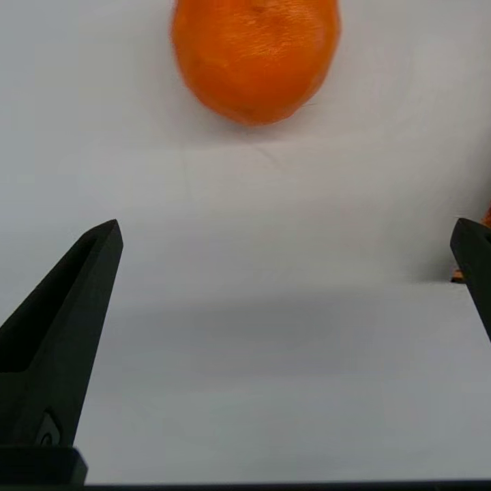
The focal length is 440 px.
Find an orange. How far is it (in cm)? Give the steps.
Position in the image: (255, 58)
Edges: (176, 63), (331, 63)
Size in the image = 331 - 176 = 155 px
True size ≈ 6.4 cm
Depth = focal length · true size / size in the image = 440 · 6.4 / 155 = 18.2 cm
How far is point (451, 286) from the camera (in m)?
0.255
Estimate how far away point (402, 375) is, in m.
0.267
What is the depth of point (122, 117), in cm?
23.9
